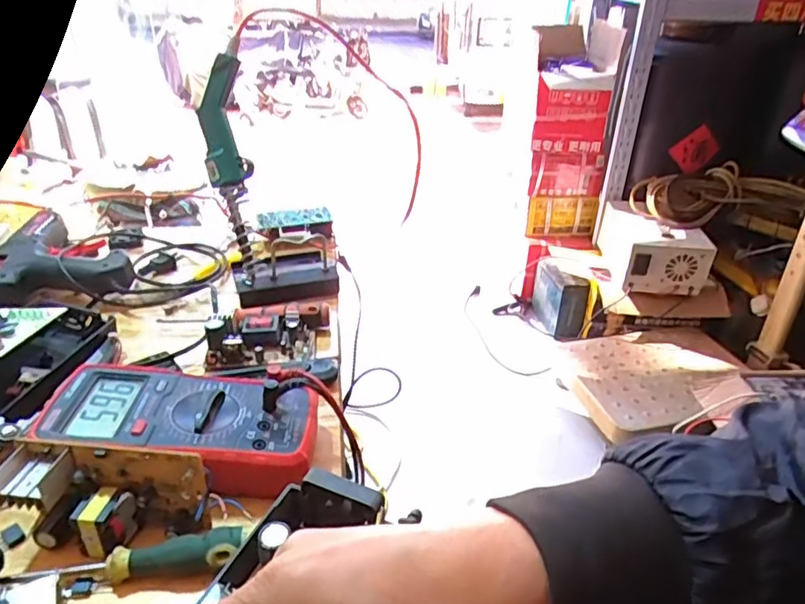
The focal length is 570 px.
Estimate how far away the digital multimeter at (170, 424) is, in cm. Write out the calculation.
Opposite edges: (45, 404), (313, 453)
Actual size across the line of sight ≈ 19.3 cm
Apparent size = √((313 - 45)² + (453 - 404)²) = 272 px
Depth = focal length × actual size / apparent size = 570 × 19.3 / 272 = 40.4 cm
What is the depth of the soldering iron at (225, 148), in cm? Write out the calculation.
Opposite edges: (219, 53), (247, 272)
Actual size across the line of sight ≈ 21.8 cm
Apparent size = √((247 - 219)² + (272 - 53)²) = 221 px
Depth = focal length × actual size / apparent size = 570 × 21.8 / 221 = 56.2 cm
